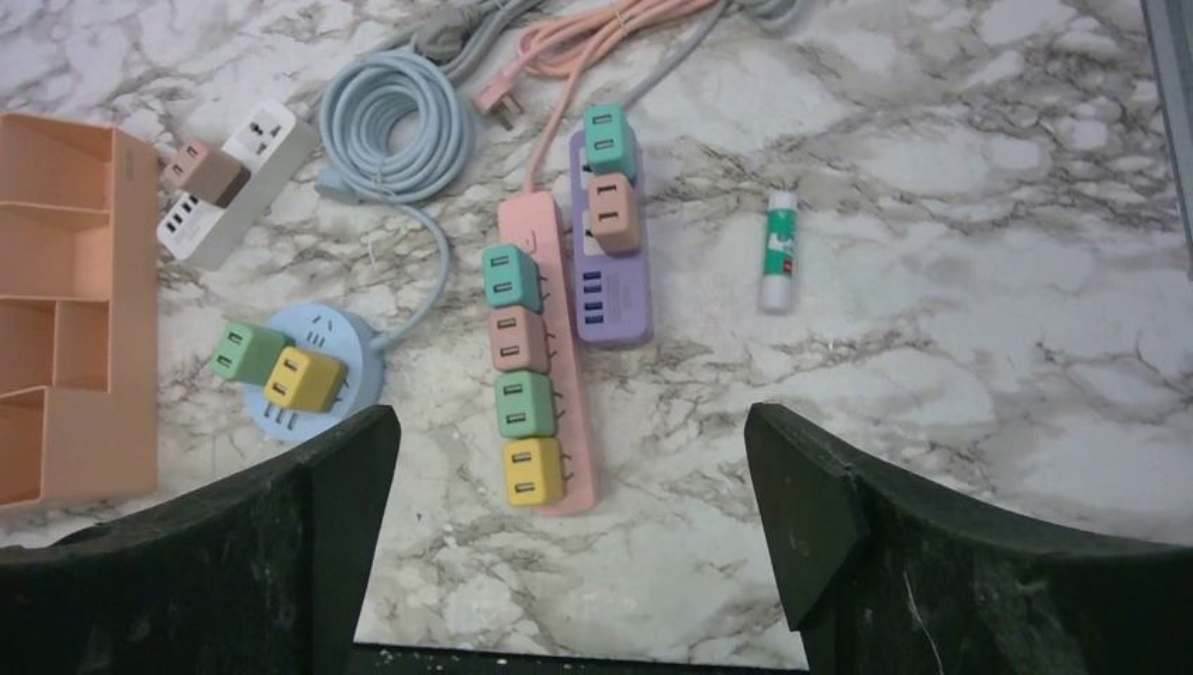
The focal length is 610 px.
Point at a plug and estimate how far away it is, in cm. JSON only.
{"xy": [251, 345], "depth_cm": 42.9}
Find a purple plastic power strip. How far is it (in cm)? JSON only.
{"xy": [615, 305], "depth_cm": 41.7}
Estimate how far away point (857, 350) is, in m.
0.41
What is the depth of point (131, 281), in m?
0.53
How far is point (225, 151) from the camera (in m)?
0.52
